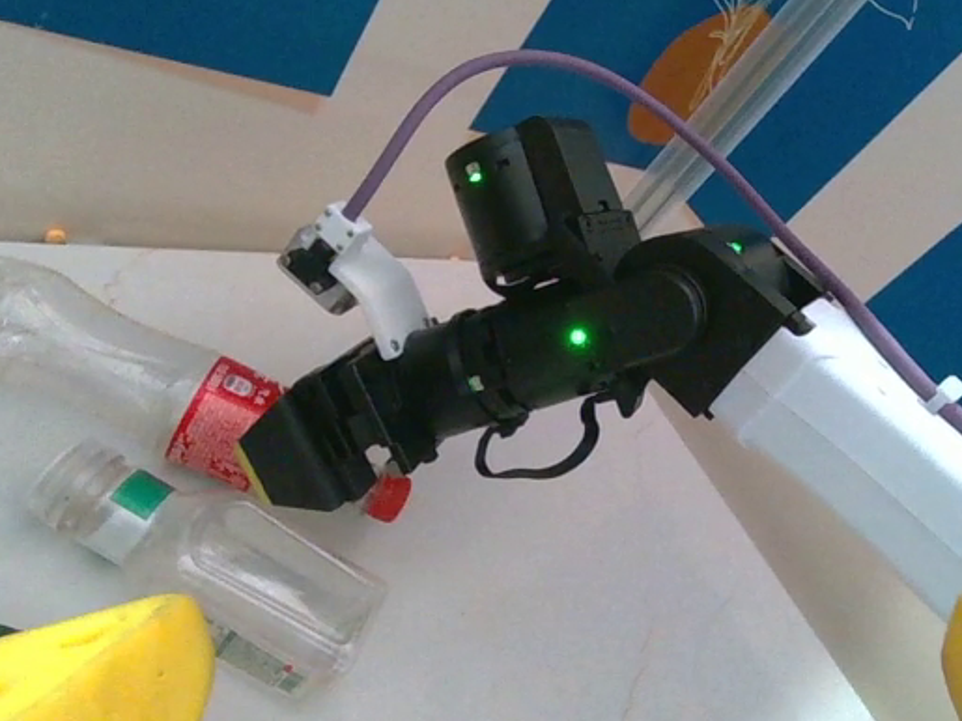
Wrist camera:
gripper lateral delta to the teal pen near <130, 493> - teal pen not visible
green-labelled bottle pixel - <208, 544>
